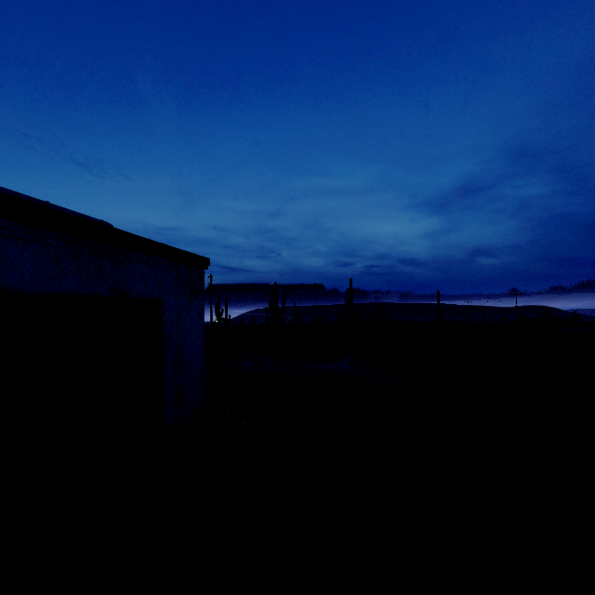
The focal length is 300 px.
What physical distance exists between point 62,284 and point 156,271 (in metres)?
1.72

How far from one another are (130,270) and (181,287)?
52.5 inches

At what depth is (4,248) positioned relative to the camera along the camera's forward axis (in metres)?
3.23

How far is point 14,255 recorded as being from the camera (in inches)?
131

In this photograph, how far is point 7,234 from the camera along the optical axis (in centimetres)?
325

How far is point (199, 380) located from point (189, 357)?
2.22ft

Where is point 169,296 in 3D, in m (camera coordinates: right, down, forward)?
(-2.48, -0.03, 5.78)

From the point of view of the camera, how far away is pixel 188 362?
6.27 meters

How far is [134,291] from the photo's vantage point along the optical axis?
4941 mm

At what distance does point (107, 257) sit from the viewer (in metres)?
4.47

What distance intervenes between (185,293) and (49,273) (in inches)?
106

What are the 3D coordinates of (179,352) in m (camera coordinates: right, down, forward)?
(-2.38, 1.12, 6.02)

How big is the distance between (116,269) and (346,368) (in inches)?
637

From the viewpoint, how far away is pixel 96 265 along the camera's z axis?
4.29m

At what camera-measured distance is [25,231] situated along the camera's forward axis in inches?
135

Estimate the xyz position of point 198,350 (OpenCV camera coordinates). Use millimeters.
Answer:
(-2209, 1172, 6637)

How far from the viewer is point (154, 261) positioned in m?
5.40

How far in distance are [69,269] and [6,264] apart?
681mm
